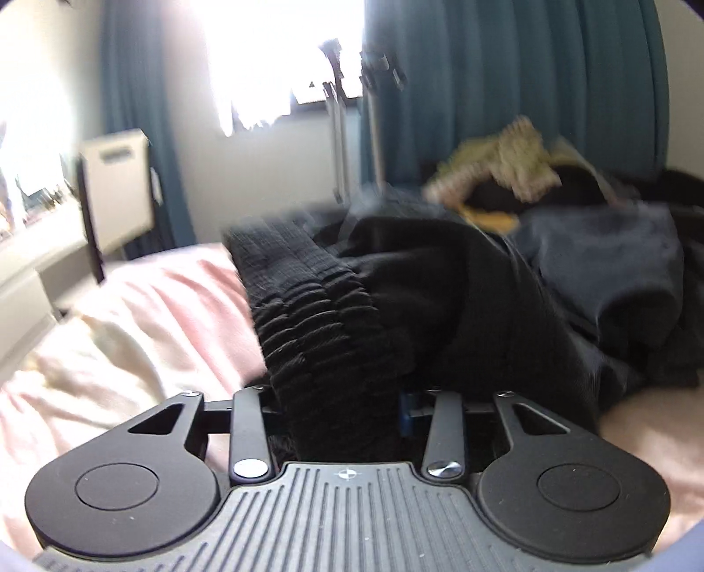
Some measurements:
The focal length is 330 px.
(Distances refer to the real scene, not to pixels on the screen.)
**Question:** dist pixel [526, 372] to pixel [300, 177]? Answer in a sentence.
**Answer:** distance from pixel [526, 372] to pixel [300, 177] is roughly 146.0 cm

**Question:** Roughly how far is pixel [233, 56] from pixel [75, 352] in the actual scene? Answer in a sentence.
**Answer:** As the crow flies, pixel [233, 56] to pixel [75, 352] is 161.6 cm.

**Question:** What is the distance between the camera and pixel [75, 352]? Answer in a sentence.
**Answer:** From the lens, pixel [75, 352] is about 23.7 cm away.

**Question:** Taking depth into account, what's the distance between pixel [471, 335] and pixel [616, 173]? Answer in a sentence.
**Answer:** In the real scene, pixel [471, 335] and pixel [616, 173] are separated by 162.7 cm, point to point.

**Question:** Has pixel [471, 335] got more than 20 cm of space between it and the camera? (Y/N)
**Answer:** N

